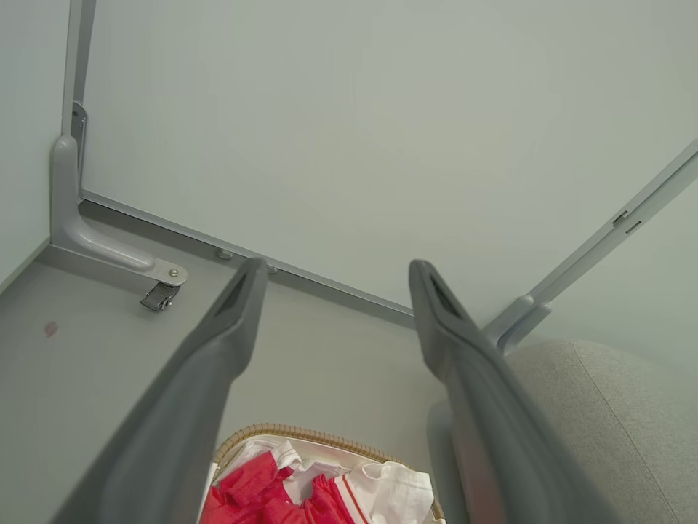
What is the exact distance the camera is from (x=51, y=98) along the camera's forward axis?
383 millimetres

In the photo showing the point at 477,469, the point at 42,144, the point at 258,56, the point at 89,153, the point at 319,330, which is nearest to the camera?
the point at 477,469

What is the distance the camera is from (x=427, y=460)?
68.6 cm

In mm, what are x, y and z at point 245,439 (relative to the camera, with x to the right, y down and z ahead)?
(-116, 201, 400)

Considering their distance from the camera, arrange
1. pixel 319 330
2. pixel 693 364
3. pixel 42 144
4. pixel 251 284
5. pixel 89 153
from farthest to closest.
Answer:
1. pixel 693 364
2. pixel 319 330
3. pixel 89 153
4. pixel 42 144
5. pixel 251 284

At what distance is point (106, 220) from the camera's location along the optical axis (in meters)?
0.692

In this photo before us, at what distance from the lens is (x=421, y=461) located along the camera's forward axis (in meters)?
0.674

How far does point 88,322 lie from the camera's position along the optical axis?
0.542 m

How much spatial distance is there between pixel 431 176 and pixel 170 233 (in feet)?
1.849

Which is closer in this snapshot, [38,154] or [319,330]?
[38,154]

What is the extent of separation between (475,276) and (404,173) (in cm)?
31.8

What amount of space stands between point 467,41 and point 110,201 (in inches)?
26.35

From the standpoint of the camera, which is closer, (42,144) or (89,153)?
(42,144)

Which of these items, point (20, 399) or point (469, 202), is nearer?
point (20, 399)

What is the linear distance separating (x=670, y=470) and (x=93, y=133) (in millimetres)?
935

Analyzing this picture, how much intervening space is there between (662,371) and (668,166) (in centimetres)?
37.7

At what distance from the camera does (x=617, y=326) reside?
96.2 centimetres

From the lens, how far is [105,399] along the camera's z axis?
1.583 feet

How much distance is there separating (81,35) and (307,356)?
2.116 ft

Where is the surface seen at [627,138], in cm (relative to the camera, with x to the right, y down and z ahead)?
(49.1, -21.8, 62.5)

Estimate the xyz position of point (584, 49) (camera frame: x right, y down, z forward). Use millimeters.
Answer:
(354, -318, 522)

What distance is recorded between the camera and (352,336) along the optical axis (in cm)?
81.8

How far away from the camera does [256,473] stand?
37.9cm
